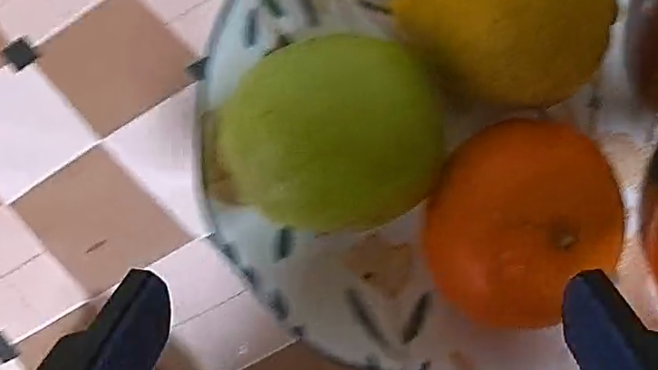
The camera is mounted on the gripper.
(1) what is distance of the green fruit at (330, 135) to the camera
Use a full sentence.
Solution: The scene depth at the green fruit at (330, 135) is 135 mm.
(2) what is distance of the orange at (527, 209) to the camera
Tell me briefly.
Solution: The scene depth at the orange at (527, 209) is 139 mm.
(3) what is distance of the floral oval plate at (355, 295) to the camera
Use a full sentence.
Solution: The scene depth at the floral oval plate at (355, 295) is 175 mm.
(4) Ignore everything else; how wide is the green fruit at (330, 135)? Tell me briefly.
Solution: For the green fruit at (330, 135), the width is 60 mm.
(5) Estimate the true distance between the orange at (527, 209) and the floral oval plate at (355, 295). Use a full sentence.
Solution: The actual distance between the orange at (527, 209) and the floral oval plate at (355, 295) is close to 67 mm.
